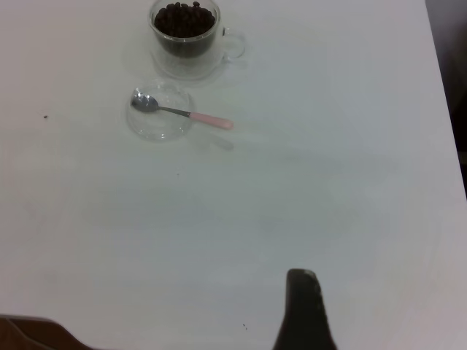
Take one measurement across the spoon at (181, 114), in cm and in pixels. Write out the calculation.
Physical size ≈ 12.7 cm
Edges: (131, 99), (225, 128)
Apparent size = √((225 - 131)² + (128 - 99)²) = 98 px
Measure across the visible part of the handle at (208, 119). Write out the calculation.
Physical size ≈ 5.7 cm
Edges: (189, 115), (233, 125)
Apparent size = √((233 - 189)² + (125 - 115)²) = 45 px
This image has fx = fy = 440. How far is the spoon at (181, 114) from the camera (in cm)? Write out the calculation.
Distance from the camera = focal length × physical size / apparent size = 440 × 12.7 / 98 = 57.0 cm
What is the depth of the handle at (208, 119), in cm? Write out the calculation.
Distance from the camera = focal length × physical size / apparent size = 440 × 5.7 / 45 = 55.7 cm
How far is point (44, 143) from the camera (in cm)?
53.6
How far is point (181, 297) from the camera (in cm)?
45.1
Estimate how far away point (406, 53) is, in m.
0.62
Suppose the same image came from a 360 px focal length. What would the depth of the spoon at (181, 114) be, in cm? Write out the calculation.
Distance from the camera = focal length × physical size / apparent size = 360 × 12.7 / 98 = 46.7 cm
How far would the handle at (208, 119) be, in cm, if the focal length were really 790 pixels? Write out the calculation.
Distance from the camera = focal length × physical size / apparent size = 790 × 5.7 / 45 = 100.1 cm
